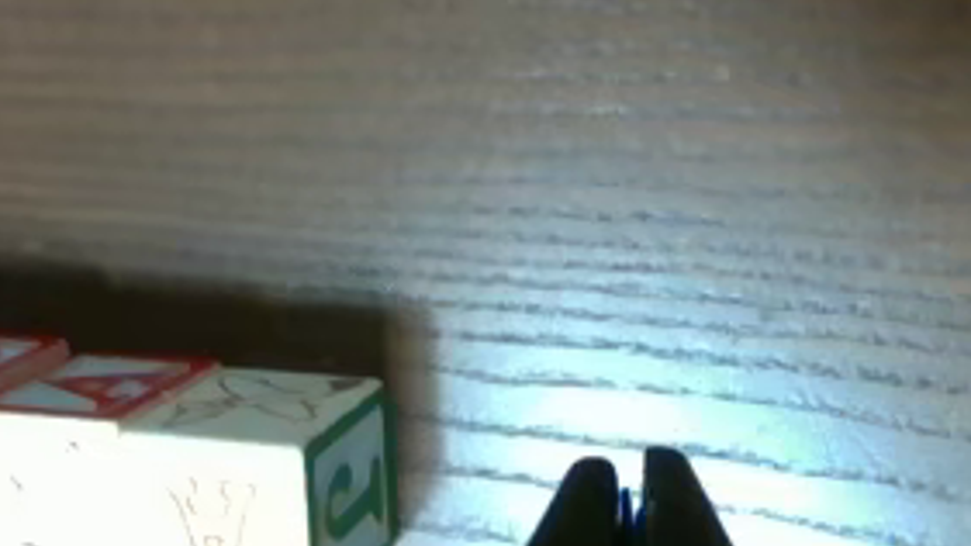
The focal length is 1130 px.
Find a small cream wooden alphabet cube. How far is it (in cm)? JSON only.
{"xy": [260, 454], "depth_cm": 15.8}
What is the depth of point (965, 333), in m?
0.163
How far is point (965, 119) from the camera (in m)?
0.159
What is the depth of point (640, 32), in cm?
16.8
